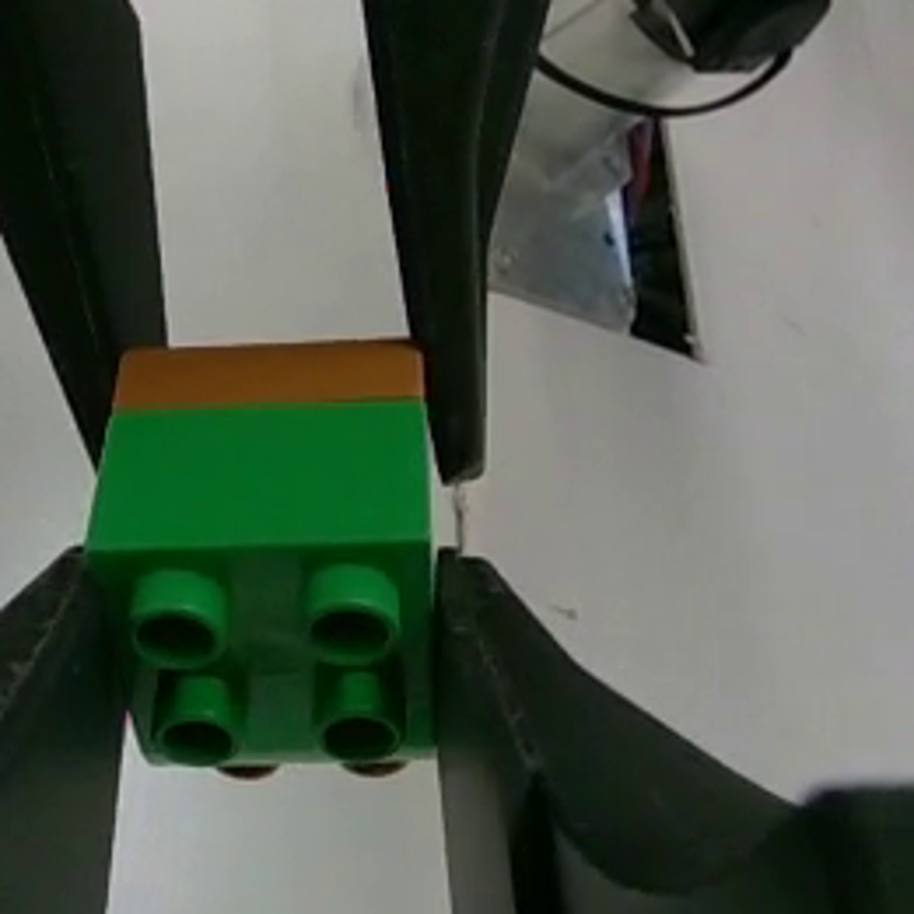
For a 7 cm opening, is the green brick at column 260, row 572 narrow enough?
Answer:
yes
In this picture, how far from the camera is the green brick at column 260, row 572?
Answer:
12.6 cm
